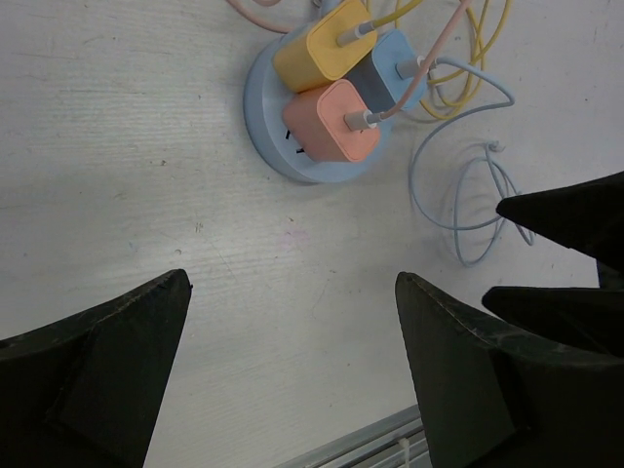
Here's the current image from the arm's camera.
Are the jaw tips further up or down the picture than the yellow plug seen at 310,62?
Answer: The jaw tips are further down in the picture.
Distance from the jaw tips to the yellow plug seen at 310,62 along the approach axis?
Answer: 0.106 m from the fingertips.
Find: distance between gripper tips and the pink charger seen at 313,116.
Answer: About 0.095 m.
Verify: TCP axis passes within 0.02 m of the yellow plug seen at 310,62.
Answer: nope
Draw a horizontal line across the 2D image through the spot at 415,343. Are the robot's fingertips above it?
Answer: Yep.
